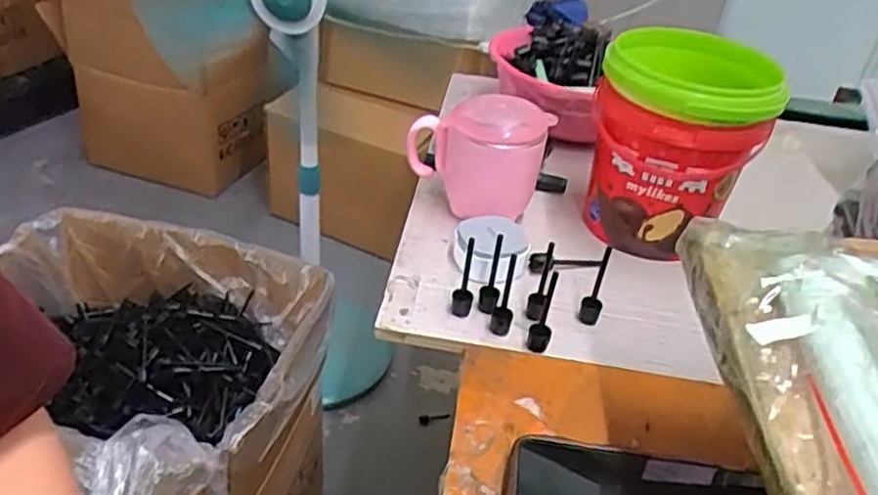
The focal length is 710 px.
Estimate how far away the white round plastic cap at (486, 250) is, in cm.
54.4
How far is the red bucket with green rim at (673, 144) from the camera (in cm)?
58.0
